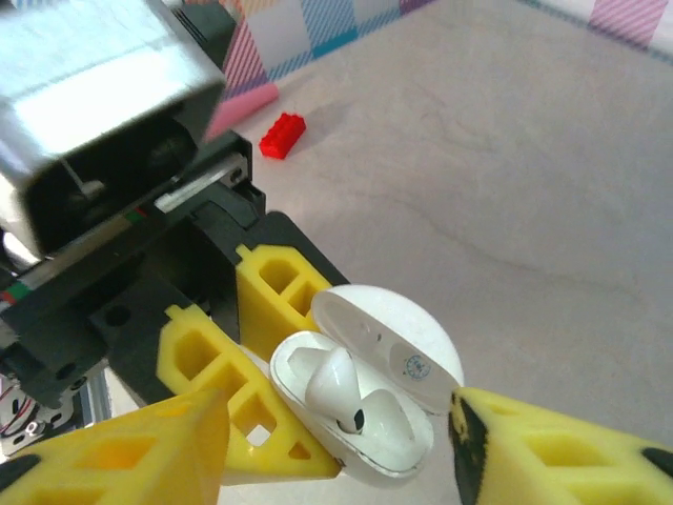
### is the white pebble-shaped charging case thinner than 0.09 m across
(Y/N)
Y

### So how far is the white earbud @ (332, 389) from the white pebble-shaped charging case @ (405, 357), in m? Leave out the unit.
0.020

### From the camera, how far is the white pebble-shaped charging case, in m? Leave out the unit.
0.105

